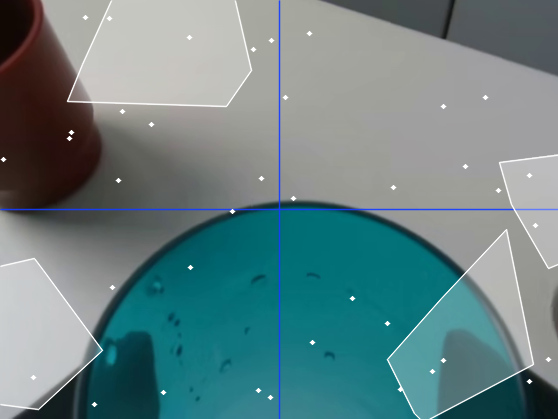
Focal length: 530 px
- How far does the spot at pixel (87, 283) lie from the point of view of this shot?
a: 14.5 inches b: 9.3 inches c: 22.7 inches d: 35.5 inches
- b
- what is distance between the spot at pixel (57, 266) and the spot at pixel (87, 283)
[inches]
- 0.7 inches
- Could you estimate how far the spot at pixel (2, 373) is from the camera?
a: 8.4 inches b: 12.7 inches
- a
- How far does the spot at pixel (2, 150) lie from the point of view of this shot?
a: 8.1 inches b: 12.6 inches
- a
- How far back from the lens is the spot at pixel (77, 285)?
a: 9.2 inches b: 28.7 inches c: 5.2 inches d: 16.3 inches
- a
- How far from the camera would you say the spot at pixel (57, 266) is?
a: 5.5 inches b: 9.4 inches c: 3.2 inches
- b
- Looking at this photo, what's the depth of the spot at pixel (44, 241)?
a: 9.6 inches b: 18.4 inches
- a
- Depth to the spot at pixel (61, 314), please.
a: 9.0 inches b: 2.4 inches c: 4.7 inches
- a
